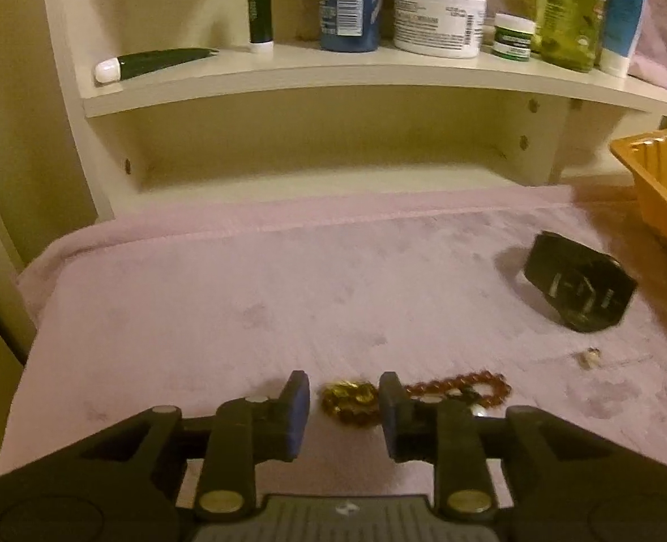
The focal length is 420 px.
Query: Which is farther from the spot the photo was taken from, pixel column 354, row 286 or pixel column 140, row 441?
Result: Pixel column 354, row 286
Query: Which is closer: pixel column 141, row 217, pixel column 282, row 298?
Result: Pixel column 282, row 298
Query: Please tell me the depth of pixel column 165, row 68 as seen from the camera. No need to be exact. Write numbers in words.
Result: Twenty-three centimetres
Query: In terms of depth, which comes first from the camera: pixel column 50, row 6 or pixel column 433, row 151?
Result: Pixel column 50, row 6
